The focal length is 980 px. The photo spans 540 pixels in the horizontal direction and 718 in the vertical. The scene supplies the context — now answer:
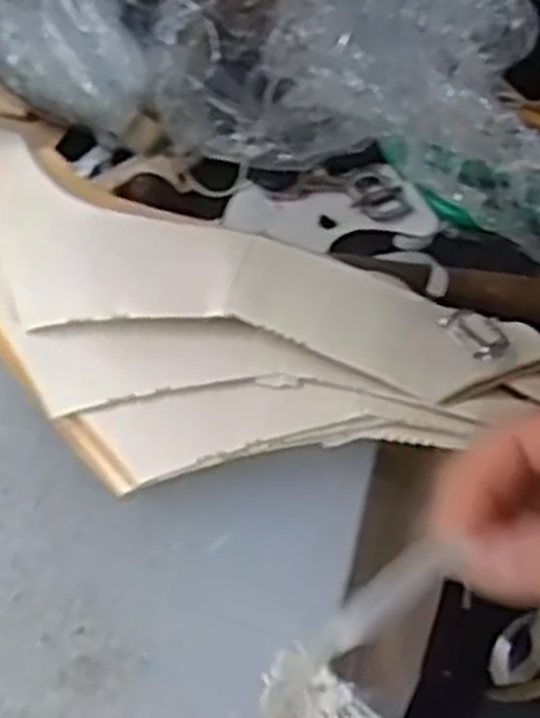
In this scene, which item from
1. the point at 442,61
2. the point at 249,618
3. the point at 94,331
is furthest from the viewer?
the point at 442,61

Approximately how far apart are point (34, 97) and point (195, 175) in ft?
0.351

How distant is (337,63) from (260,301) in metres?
0.137

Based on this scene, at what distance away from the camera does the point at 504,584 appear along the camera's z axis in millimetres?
281

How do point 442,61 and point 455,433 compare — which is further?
point 442,61

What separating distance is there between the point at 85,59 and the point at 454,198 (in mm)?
216

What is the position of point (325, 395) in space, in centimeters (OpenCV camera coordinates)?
(2.2, 1.4, 38.8)

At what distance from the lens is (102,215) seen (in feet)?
1.408

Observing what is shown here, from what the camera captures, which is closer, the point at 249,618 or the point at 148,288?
the point at 249,618

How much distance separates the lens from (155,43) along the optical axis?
55.5cm

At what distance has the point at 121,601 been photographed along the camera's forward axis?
365 mm

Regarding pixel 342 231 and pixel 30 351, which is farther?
pixel 342 231

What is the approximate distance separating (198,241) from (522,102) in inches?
10.21

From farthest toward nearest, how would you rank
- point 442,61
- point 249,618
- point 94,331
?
point 442,61 > point 94,331 > point 249,618

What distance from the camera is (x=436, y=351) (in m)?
0.401

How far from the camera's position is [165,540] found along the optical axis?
37.8 cm

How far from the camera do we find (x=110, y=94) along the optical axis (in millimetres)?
541

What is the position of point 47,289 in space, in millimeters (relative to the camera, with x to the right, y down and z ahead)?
(-94, -30, 421)

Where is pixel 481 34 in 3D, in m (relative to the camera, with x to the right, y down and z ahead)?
(0.113, -0.173, 0.511)

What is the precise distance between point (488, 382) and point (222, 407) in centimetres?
10.8

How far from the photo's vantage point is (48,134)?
598 millimetres

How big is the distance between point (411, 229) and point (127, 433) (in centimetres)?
21.9

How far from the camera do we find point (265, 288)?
1.329ft
